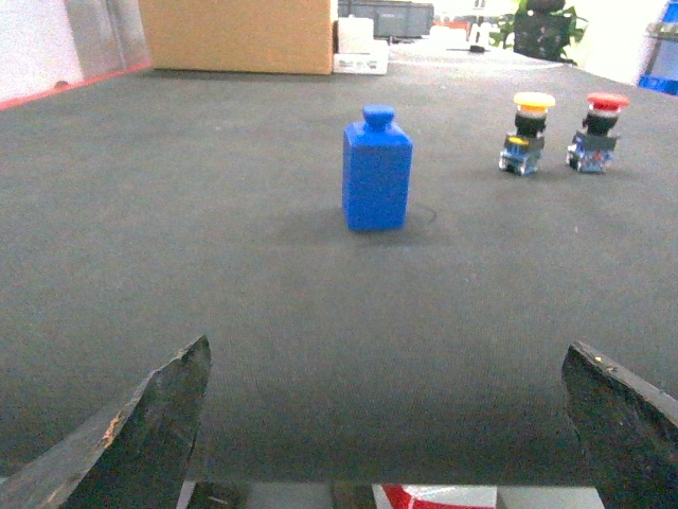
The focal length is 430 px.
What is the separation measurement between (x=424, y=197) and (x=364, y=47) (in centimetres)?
85.1

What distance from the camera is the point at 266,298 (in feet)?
0.873

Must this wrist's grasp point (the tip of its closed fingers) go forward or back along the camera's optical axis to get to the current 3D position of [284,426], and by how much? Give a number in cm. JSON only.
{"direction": "forward", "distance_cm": 10.4}

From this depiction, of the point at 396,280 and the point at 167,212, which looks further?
the point at 167,212

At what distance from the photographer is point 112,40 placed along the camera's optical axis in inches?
41.87

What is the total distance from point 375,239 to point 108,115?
55.8cm

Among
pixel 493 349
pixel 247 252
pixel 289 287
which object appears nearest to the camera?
pixel 493 349

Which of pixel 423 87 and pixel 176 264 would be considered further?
pixel 423 87

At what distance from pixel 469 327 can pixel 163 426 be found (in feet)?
0.652

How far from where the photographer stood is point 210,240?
0.327 metres

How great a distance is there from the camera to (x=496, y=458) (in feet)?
0.664

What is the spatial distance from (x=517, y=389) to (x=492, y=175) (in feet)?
0.973

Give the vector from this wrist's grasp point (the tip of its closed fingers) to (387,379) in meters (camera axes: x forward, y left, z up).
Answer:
(0.119, -0.011, -0.036)

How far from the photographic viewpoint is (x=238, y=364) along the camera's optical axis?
0.223 m

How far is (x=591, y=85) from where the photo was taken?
1058 mm

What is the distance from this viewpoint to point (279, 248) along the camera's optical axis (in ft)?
1.043

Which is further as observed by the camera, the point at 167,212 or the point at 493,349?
the point at 167,212

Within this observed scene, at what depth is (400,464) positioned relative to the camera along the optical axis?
0.658 ft

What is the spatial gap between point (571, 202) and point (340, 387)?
1.013ft

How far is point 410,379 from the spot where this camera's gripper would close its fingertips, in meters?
0.127

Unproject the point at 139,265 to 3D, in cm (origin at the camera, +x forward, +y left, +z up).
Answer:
(29.3, 14.4, 0.0)

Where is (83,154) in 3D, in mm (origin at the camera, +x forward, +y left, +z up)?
(497, 310, 130)

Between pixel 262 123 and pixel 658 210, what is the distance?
0.509 meters

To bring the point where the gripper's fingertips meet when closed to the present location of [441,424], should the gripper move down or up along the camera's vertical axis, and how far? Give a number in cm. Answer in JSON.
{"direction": "down", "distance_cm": 5.3}

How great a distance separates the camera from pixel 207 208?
0.374 m

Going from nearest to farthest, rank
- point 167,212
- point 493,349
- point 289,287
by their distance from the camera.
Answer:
point 493,349 < point 289,287 < point 167,212

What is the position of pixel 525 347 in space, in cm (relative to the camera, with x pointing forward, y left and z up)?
(23.7, -9.8, -4.5)
